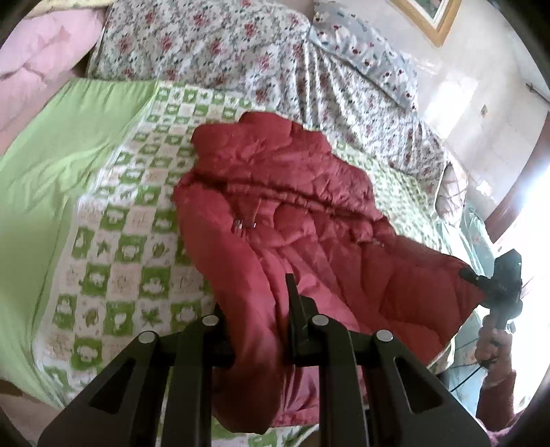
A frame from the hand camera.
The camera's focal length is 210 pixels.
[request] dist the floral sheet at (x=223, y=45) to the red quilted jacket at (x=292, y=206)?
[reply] Best guess: 48.3 centimeters.
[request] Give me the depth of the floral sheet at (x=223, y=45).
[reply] The floral sheet at (x=223, y=45) sits about 41.2 centimeters away.
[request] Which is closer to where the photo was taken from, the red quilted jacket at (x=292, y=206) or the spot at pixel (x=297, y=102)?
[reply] The red quilted jacket at (x=292, y=206) is nearer.
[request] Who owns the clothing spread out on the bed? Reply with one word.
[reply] Unknown
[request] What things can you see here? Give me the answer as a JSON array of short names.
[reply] ["dark red garment", "green-and-white checked cover", "floral fabric", "plain light green fabric", "pink fabric", "black gripper parts", "hand", "framed item on the wall"]
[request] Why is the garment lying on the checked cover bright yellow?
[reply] The garment isn't yellow; it's dark red.
